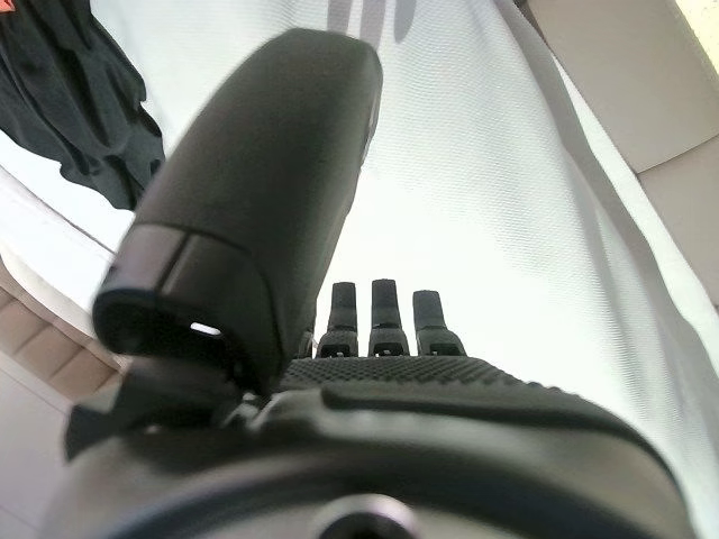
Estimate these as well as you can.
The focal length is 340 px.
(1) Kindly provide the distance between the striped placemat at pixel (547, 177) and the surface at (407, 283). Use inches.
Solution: I can't answer that: there isn't a striped placemat in the photo.
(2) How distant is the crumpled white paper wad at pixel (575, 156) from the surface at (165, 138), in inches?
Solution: I can't see the crumpled white paper wad here.
